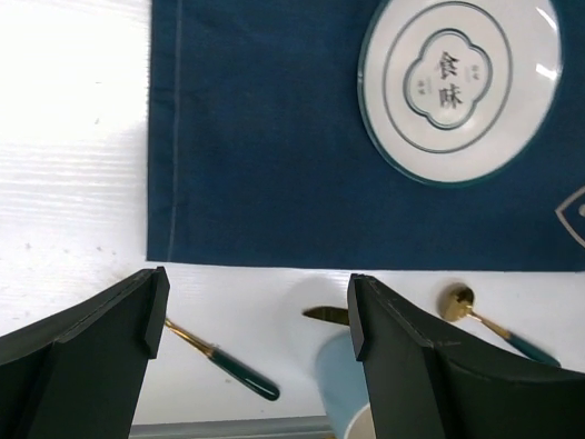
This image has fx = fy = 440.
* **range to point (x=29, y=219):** 12.5 inches
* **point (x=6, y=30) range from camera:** 11.1 inches
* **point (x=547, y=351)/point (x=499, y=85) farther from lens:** point (x=547, y=351)
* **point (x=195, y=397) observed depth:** 15.6 inches
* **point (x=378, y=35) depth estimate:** 13.3 inches
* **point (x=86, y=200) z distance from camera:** 12.8 inches
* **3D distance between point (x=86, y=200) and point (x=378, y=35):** 10.1 inches
